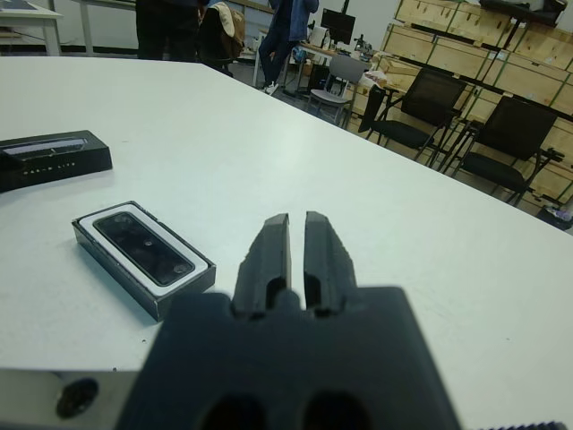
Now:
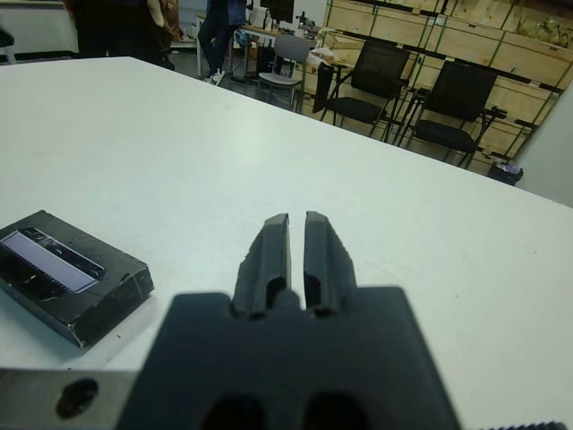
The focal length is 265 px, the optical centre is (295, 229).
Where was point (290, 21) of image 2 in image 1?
[347, 42]
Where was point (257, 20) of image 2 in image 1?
[316, 39]
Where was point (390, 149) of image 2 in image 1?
[443, 179]
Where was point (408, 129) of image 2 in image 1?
[455, 159]
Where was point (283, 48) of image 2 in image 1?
[337, 68]
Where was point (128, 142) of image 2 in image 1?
[200, 143]
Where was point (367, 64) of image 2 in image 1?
[420, 91]
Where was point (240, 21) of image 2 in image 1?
[299, 38]
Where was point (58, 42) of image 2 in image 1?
[131, 41]
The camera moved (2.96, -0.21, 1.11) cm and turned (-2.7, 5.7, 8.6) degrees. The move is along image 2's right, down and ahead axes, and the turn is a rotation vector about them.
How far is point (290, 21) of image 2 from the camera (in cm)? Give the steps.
Same point in image 1: (347, 42)
Lens distortion: small
Corrected for the turn = (347, 42) rotated by (2.7, -5.7, -8.6) degrees = (291, 21)
Disparity in x = 291 - 290 = 1 px, too small to triangulate
Depth by eye ≈ 318.8 cm
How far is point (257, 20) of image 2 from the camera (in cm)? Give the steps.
Same point in image 1: (316, 39)
Lens distortion: small
Corrected for the turn = (316, 39) rotated by (2.7, -5.7, -8.6) degrees = (259, 20)
Disparity in x = 259 - 257 = 2 px, too small to triangulate
Depth by eye ≈ 315.1 cm
